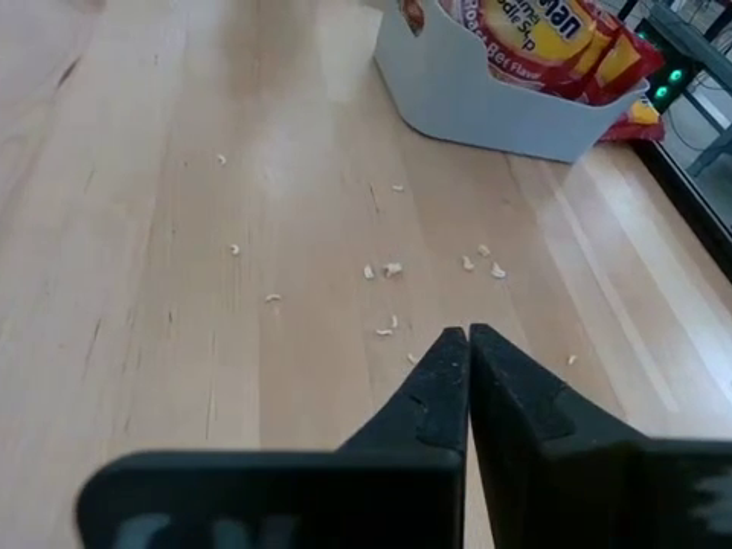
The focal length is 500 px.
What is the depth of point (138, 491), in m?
0.036
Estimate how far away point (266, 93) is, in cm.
31.8
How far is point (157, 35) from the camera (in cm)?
31.1
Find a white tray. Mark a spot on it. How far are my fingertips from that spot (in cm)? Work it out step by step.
Where the fingertips would meet: pixel (461, 358), depth ≈ 10.9 cm
White tray: pixel (462, 107), depth ≈ 35.4 cm
Ahead = object depth - fingertip depth = 35.4 - 10.9 = 24.5 cm
Right of the fingertips ≈ 2.5 cm
Down from the fingertips ≈ -13.7 cm
Straight-line distance = √(ahead² + right² + down²) = √(24.5² + 2.5² + (-13.7)²) = 28.2 cm
